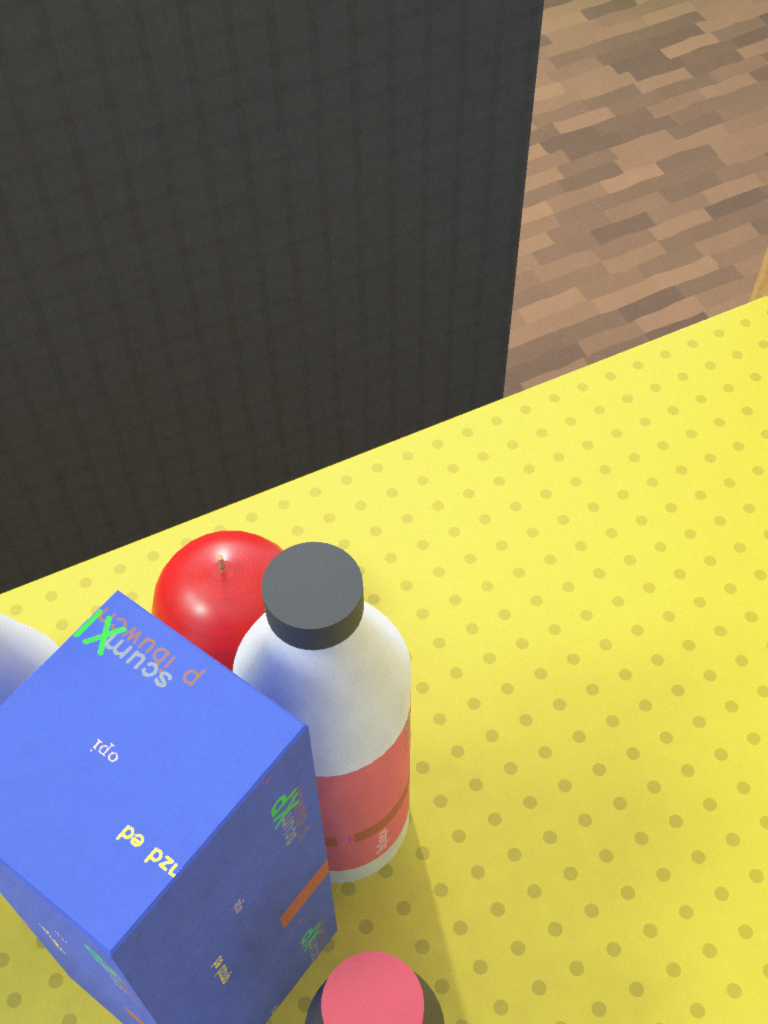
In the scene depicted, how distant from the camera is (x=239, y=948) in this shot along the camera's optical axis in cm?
40.1

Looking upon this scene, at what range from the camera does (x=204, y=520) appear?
612 mm

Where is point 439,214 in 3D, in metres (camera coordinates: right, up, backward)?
(0.041, 0.219, -0.946)

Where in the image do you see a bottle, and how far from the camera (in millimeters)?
(338, 698), 397 millimeters

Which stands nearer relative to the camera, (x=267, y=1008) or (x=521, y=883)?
(x=267, y=1008)

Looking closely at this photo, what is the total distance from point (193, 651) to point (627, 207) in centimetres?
175.4

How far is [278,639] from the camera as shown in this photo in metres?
0.391

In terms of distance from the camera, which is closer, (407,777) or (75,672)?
(75,672)

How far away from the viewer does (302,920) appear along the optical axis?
1.472ft

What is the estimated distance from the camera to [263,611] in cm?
52.1

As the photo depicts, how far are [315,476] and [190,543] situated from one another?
101 mm

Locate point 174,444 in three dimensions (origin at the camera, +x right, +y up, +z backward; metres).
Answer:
(-0.165, 0.053, -1.014)

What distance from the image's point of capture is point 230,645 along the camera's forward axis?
0.519 meters

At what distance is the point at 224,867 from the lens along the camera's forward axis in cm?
34.8

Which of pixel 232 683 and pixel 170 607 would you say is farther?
pixel 170 607

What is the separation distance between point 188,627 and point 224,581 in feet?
0.077

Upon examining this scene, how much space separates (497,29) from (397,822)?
0.556m

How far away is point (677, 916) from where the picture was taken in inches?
19.88
